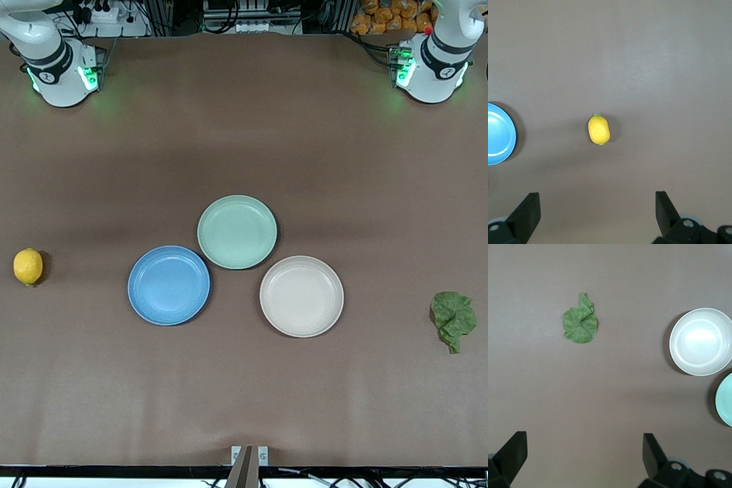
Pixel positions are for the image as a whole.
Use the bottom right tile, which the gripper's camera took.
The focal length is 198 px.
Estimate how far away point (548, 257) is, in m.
0.567
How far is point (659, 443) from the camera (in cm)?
64.3
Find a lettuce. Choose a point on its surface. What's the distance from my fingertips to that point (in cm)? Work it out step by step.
Where the fingertips would meet: at (585, 442), depth ≈ 16.4 cm
Lettuce: at (580, 324), depth ≈ 58.9 cm
Ahead = object depth − fingertip depth = 58.9 − 16.4 = 42.5 cm
Right of the fingertips ≈ -4.2 cm
Down from the fingertips ≈ -19.2 cm
Straight-line distance = √(ahead² + right² + down²) = √(42.5² + (-4.2)² + (-19.2)²) = 46.8 cm
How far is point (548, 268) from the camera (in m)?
0.571
